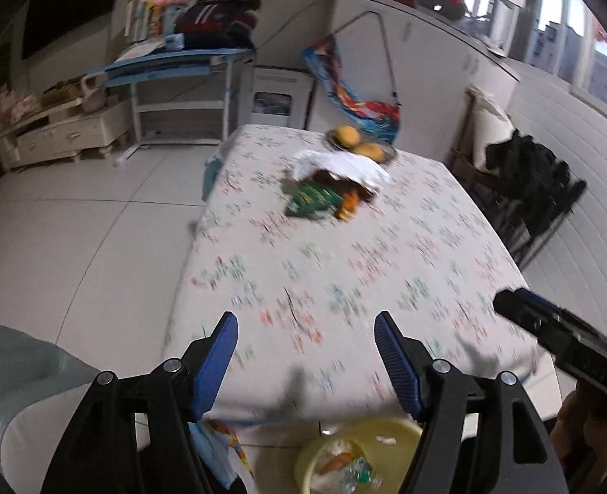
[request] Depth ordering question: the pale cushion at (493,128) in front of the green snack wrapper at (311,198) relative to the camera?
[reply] No
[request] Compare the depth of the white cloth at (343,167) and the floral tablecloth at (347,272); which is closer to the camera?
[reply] floral tablecloth
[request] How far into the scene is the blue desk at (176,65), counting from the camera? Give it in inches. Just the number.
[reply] 29.6
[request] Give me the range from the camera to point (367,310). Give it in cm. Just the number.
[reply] 22.4
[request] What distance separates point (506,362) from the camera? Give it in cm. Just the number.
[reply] 19.3
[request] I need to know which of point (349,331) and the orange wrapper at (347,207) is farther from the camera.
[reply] orange wrapper at (347,207)
